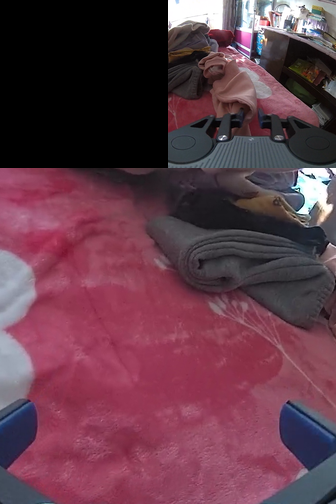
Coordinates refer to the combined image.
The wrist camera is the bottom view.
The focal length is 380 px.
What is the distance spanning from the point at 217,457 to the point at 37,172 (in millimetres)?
420

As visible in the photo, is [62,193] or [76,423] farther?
[62,193]

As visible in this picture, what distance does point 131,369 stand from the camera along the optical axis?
1.027 feet

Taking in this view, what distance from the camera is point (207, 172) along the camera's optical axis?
0.449 metres

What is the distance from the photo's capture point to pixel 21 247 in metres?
0.347

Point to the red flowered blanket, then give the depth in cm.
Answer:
(106,318), 34.0 cm

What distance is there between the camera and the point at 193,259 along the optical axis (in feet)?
1.317

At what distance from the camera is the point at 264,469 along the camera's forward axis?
0.299m

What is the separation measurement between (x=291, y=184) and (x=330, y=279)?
210 millimetres

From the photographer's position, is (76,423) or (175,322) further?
(175,322)

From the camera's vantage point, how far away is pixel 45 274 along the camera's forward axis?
0.339m

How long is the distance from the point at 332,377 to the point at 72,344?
0.312 metres

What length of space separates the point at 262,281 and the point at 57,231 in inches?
10.25

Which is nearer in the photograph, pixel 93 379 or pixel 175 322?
pixel 93 379

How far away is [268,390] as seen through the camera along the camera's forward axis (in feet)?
1.218

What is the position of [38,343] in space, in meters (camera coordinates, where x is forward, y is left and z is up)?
(0.287, 0.102, -0.006)

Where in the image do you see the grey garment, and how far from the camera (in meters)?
[249, 262], 0.458 meters

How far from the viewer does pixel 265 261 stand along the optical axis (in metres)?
0.475

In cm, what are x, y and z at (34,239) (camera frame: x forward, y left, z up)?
(36.1, 13.7, 9.8)
